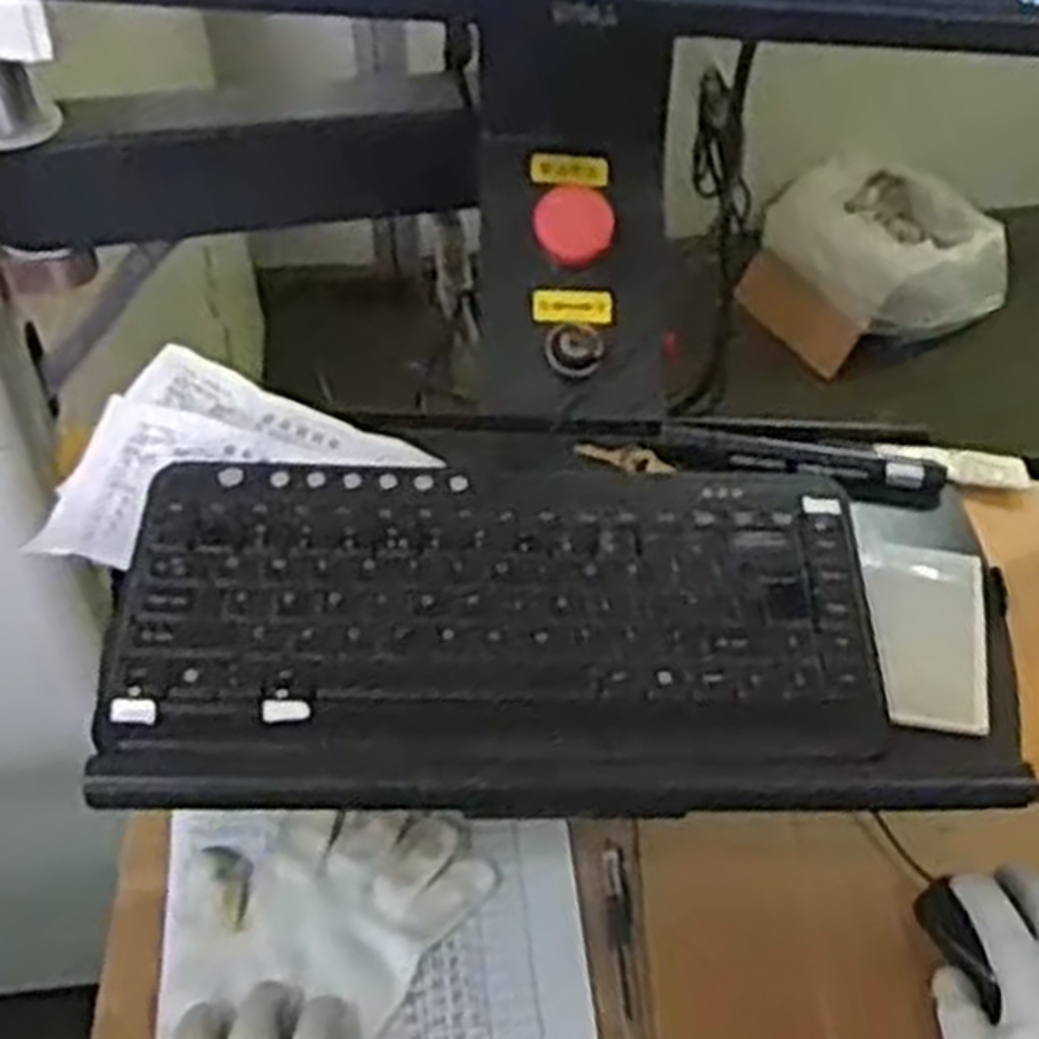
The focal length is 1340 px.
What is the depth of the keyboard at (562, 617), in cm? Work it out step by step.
Edges: (103, 641), (1014, 659)
Real size ≈ 39.9 cm
Size in the image = √((1014 − 103)² + (659 − 641)²) = 911 px
Depth = focal length × real size ÷ size in the image = 1340 × 39.9 ÷ 911 = 58.7 cm
